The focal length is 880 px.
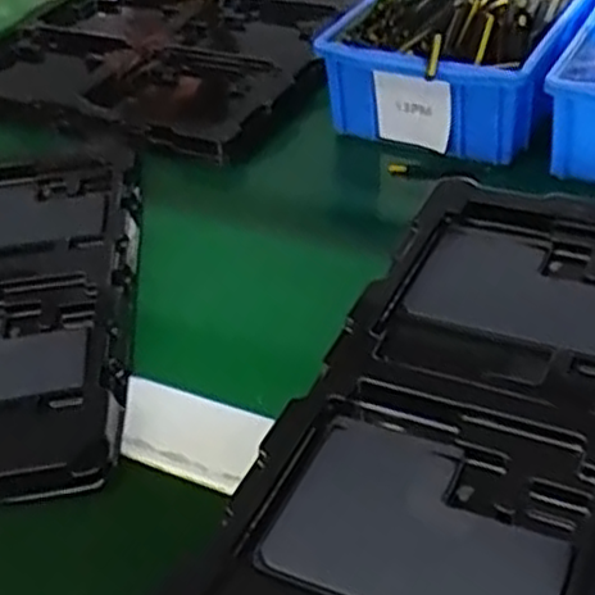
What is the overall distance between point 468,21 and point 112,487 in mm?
352

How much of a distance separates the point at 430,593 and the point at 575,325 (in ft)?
0.47

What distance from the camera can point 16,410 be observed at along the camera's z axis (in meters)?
0.40

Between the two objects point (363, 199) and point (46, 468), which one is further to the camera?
point (363, 199)

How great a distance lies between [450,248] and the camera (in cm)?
40.3

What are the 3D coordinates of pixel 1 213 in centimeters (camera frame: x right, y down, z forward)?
(-17.7, -5.0, 53.7)

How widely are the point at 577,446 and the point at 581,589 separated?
0.05 meters

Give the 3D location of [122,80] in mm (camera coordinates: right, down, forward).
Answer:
(-131, -163, 670)

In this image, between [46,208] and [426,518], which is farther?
[46,208]

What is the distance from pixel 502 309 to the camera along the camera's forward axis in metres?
0.37

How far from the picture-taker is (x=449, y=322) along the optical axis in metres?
0.37

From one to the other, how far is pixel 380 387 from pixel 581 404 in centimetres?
7.3

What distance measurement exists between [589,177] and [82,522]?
0.34m

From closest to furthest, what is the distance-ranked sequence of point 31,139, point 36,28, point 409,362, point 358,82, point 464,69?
point 409,362, point 464,69, point 358,82, point 31,139, point 36,28

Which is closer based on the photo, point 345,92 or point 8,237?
point 8,237

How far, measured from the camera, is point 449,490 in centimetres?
29.3

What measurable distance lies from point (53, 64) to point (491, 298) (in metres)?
0.50

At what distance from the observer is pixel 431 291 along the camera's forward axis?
0.38m

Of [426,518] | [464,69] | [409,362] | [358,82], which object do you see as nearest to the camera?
[426,518]

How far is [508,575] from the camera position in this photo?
266mm

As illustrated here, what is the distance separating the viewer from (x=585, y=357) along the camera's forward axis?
338mm

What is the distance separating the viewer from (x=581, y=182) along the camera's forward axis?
0.52 metres

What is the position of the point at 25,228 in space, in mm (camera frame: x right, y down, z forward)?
(-157, -39, 514)
